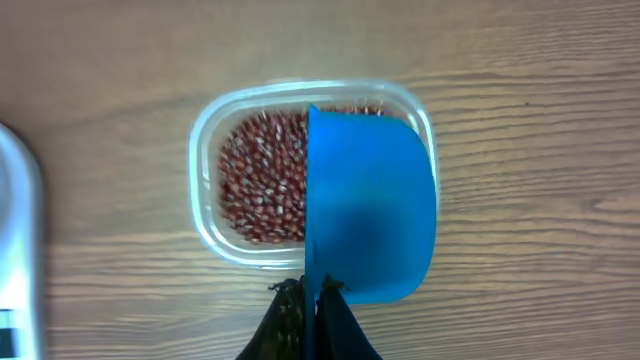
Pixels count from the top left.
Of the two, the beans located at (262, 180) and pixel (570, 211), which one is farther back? pixel (570, 211)
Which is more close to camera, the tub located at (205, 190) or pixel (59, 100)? the tub located at (205, 190)
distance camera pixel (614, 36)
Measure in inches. approx. 11.5 inches
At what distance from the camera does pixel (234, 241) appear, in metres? approx. 0.211 metres
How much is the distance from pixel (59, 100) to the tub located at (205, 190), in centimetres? approx. 18.1 centimetres
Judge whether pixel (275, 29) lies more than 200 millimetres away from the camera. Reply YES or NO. YES
